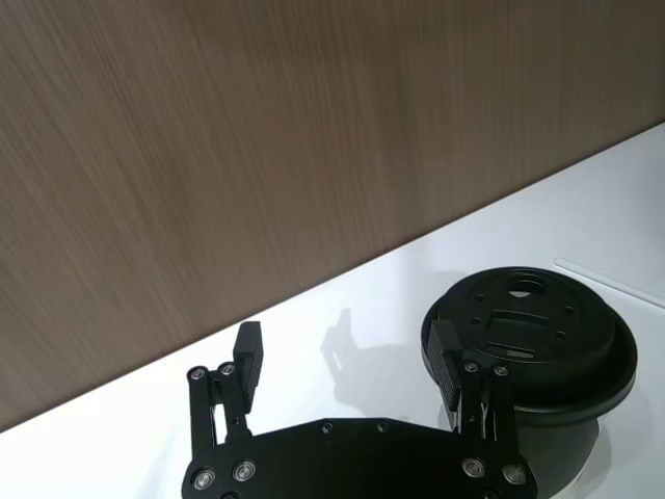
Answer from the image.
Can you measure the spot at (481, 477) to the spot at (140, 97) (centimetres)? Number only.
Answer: 30.4
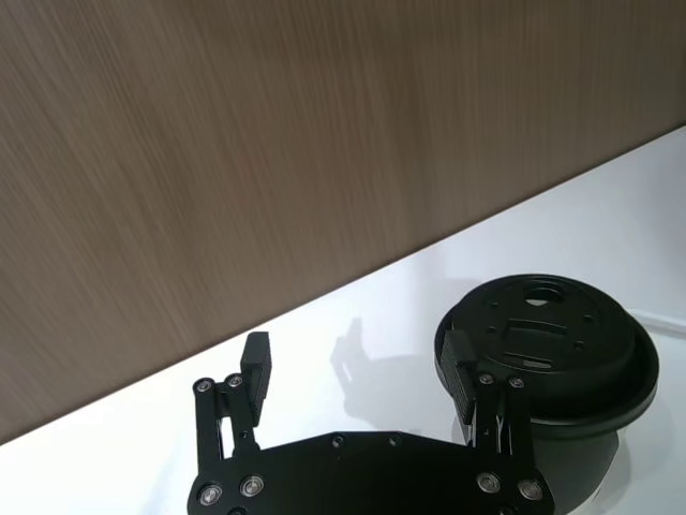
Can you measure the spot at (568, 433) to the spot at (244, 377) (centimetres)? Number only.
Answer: 13.5
